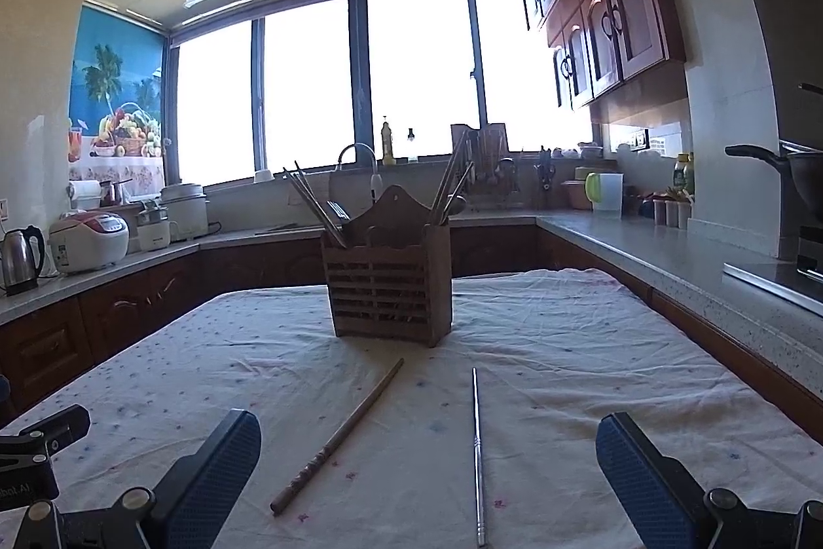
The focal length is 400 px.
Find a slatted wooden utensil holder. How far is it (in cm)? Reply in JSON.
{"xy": [389, 285], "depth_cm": 47.0}
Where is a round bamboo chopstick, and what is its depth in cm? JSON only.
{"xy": [364, 407], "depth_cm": 33.2}
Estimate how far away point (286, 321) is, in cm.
59.4
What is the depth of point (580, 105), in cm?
151.6
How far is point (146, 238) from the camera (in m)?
1.51
